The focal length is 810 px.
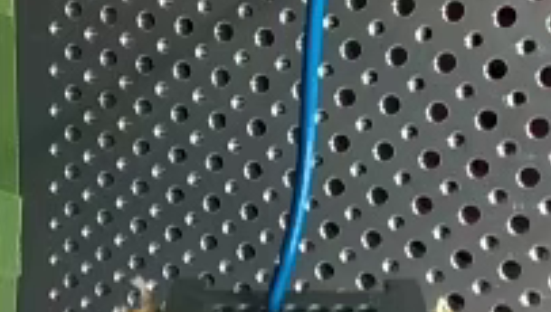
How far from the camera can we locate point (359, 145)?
13.89 inches

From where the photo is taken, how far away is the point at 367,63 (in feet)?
1.13

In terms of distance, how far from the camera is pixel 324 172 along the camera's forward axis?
361mm

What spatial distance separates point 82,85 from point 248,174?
0.10 meters

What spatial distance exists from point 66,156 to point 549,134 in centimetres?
23.4

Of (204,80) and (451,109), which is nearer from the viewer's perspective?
(451,109)

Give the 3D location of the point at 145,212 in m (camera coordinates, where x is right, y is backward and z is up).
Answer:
(-0.065, -0.404, -0.028)

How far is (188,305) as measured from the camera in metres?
0.12

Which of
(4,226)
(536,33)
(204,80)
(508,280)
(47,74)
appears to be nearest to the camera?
(536,33)

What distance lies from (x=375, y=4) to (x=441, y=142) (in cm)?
6.3

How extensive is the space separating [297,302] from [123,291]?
31.1 cm

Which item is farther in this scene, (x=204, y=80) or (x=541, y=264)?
(x=204, y=80)

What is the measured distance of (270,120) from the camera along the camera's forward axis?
1.206 feet

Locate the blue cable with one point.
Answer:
(302,147)

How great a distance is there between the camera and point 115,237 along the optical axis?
0.41 m

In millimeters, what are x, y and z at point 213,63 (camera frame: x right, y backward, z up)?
(-28, -374, 41)

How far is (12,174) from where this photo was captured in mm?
433

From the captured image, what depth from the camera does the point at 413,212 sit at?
34.9 cm
